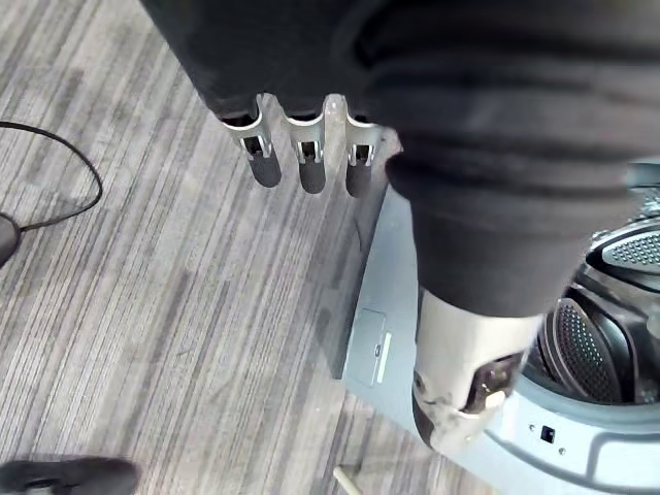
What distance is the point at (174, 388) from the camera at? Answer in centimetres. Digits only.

49.4

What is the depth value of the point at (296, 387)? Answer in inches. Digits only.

23.4

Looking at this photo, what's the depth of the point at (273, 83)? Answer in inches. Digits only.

2.6

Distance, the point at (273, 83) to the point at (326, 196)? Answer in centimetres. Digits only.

56.2

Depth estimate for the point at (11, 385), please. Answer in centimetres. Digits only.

39.9

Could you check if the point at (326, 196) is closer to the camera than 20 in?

nope

